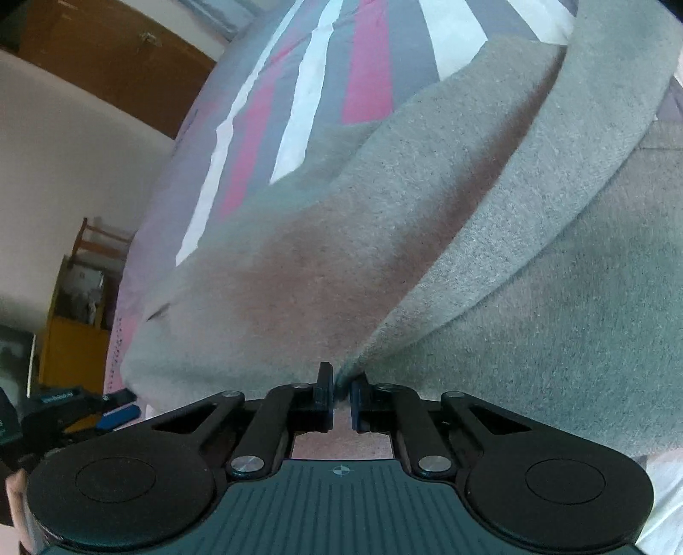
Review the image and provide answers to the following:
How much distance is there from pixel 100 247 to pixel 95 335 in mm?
697

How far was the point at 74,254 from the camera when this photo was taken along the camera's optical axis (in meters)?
1.454

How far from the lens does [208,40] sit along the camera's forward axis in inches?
49.16

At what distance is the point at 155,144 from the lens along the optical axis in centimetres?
201.5

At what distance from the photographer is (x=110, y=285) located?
1.588 meters

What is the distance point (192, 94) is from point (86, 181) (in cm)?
97.0

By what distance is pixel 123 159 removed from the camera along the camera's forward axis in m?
1.803

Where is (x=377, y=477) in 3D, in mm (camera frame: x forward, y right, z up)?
(54, 6, -35)

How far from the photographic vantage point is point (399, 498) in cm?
4.8

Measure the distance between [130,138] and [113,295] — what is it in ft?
4.217

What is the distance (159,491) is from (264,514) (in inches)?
0.82

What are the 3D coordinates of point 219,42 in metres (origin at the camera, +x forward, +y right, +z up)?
(1.281, -0.728, 1.472)

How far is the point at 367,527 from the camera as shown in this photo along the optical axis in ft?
0.137

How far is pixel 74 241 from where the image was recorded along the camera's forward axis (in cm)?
147.6

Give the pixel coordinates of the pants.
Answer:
(470, 265)

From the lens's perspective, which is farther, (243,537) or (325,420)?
(325,420)

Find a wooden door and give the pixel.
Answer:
(111, 56)

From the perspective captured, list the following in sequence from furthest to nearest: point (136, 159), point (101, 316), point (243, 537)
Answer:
point (136, 159) > point (101, 316) > point (243, 537)

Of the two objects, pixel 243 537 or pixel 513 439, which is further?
pixel 513 439
